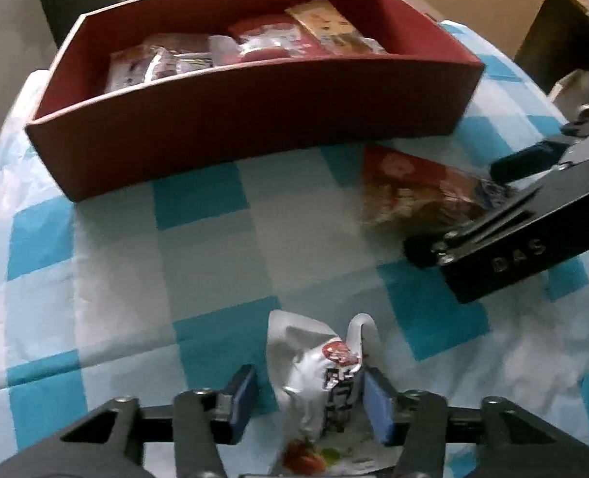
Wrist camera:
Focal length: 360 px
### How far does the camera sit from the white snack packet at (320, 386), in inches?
5.2 inches

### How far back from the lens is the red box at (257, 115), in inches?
8.0 inches

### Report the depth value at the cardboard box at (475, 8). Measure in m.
0.590 meters

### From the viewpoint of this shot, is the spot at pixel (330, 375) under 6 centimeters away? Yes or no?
no

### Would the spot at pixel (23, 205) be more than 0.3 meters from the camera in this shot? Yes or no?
no

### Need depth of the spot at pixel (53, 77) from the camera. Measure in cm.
18.1 centimeters

